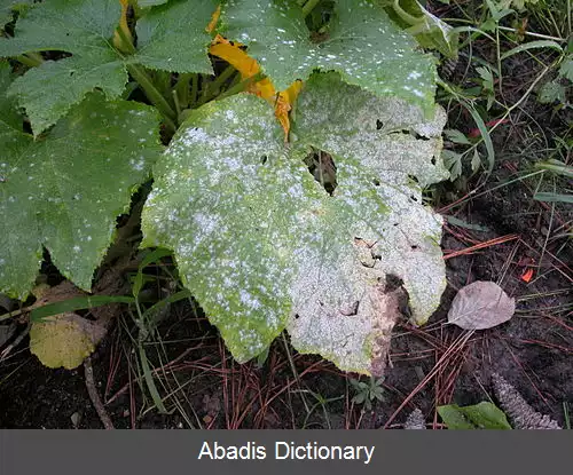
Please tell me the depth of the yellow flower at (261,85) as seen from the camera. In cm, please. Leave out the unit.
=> 87.2
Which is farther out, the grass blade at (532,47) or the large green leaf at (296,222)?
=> grass blade
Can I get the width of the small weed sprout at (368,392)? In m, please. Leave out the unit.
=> 0.031
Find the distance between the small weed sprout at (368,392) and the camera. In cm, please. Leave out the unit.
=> 91.6
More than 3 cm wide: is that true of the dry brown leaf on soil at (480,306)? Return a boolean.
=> True
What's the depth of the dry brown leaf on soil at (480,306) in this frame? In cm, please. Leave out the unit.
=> 96.8
